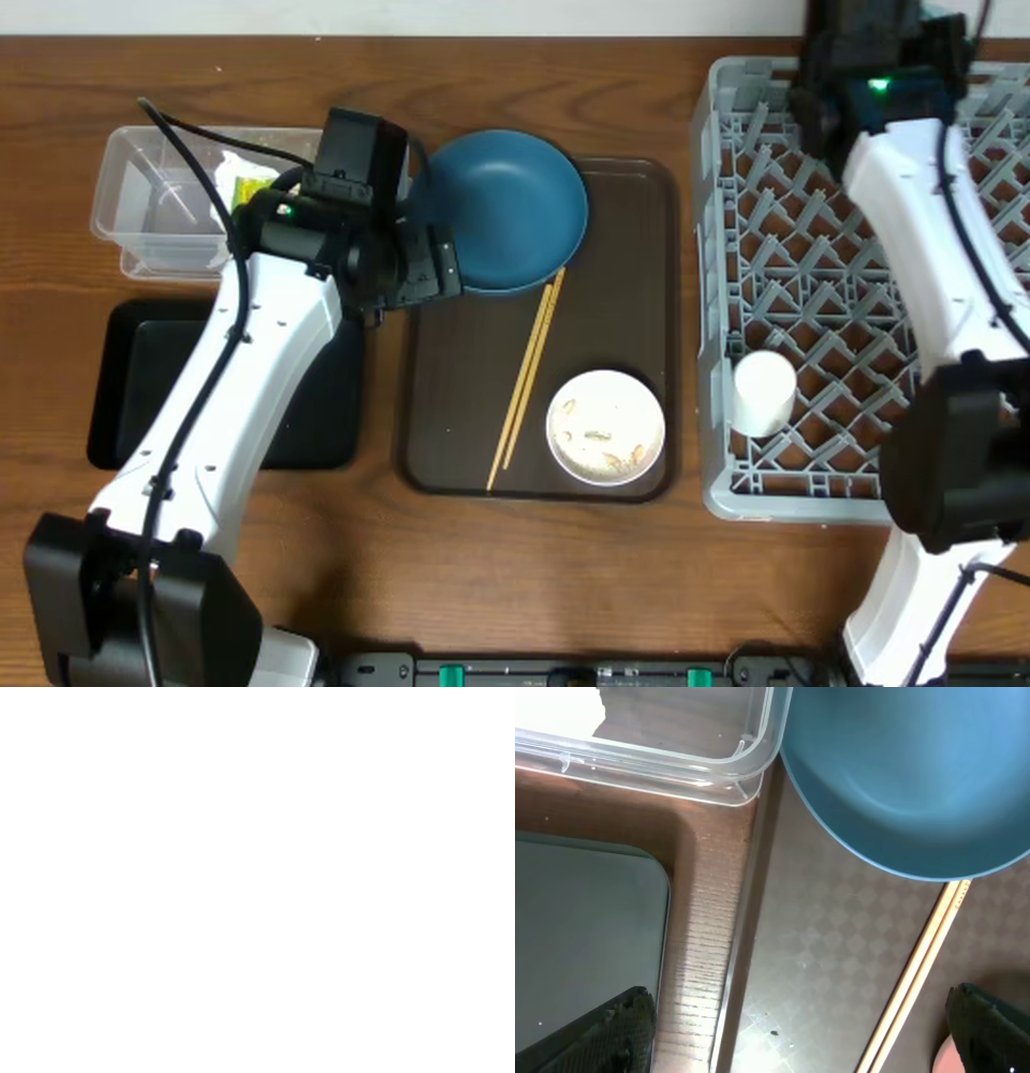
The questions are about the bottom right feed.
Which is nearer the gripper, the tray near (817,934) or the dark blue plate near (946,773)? The tray.
